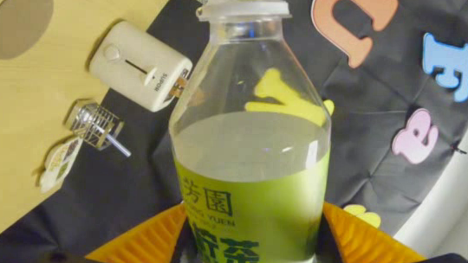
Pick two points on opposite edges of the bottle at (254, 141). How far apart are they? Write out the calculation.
Actual span ≈ 5.8 cm
Edge pixels: (175, 157), (330, 127)
Span in the image = √((330 - 175)² + (157 - 127)²) = 158 px
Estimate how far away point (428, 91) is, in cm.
97.2
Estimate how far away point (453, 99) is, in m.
1.008
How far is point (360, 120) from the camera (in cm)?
93.3
